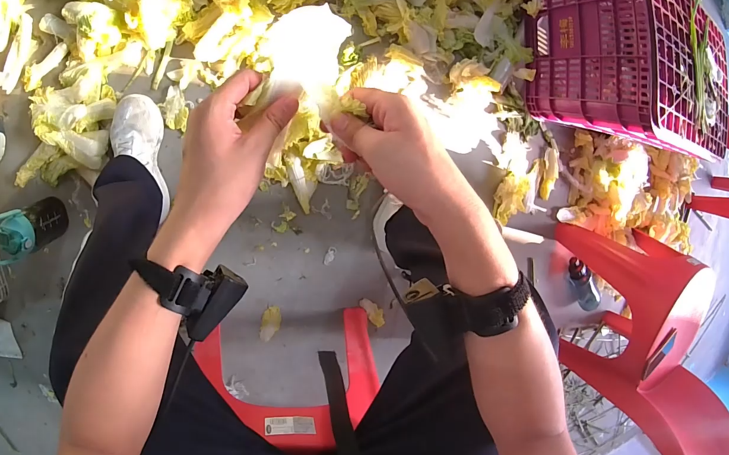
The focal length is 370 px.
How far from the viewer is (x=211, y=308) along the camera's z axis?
29.4cm

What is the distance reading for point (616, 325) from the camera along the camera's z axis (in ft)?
3.733

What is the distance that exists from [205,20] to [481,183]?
764 mm

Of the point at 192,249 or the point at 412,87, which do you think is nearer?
the point at 192,249

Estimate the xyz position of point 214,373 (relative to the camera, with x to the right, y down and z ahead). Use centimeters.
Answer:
(-27.0, 26.9, 58.7)

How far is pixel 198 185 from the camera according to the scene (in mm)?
254

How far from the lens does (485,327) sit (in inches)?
10.54

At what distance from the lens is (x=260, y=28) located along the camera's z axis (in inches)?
26.62

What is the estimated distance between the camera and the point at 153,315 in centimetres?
23.8

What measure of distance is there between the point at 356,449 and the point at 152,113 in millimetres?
724

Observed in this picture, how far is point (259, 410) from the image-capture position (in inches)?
19.63

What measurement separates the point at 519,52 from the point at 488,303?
764 millimetres

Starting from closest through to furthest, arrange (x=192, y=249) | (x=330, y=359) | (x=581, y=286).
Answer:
(x=192, y=249) → (x=330, y=359) → (x=581, y=286)

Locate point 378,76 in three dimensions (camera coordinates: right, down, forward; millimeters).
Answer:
(36, -327, 744)

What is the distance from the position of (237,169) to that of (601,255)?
965 millimetres

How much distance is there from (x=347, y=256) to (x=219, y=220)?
24.12 inches

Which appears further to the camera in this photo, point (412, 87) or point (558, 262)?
point (558, 262)

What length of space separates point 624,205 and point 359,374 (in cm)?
96.8

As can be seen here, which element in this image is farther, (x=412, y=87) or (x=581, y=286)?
(x=581, y=286)

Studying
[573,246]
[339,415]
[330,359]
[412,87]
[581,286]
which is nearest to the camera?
[339,415]

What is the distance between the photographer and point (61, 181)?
657 millimetres

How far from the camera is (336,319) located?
90.5 centimetres

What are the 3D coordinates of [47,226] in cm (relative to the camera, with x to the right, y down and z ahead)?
(-70.8, -0.8, 58.9)
